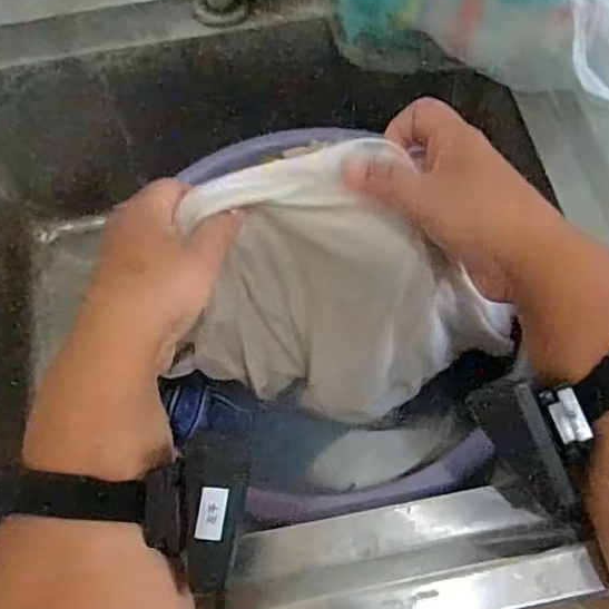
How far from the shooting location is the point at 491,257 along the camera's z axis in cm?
34.3

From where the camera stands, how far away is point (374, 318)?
1.418 ft

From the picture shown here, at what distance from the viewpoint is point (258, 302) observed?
45.2 cm

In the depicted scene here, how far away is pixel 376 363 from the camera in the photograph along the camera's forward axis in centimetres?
46.1

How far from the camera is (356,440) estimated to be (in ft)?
1.603

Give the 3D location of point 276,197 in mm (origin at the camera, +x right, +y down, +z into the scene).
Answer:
(-14, -57, 393)

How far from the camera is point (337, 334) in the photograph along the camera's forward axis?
45.4 centimetres

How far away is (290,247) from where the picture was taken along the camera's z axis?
421mm

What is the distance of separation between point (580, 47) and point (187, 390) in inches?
13.76

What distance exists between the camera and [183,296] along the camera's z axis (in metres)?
0.350

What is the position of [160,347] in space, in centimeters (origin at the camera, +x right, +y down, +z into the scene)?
(-7.2, 2.5, 34.7)

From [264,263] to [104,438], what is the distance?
16.8 centimetres

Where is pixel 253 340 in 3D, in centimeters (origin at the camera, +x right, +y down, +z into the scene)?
(-3.3, 2.8, 46.3)

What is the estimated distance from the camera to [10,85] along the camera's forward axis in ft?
1.859
